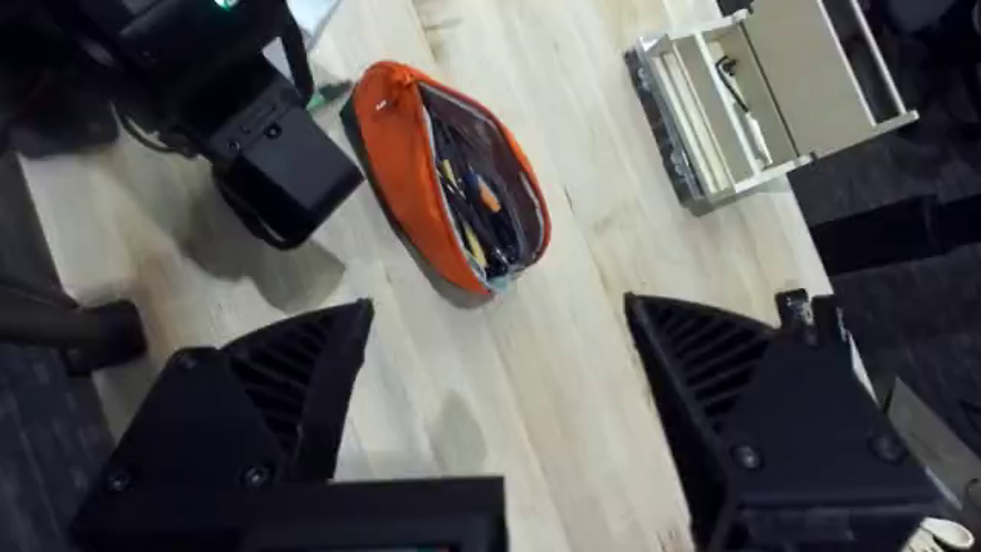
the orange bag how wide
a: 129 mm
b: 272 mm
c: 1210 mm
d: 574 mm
a
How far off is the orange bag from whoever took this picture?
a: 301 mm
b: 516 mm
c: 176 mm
b
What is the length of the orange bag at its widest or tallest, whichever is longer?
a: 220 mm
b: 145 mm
a
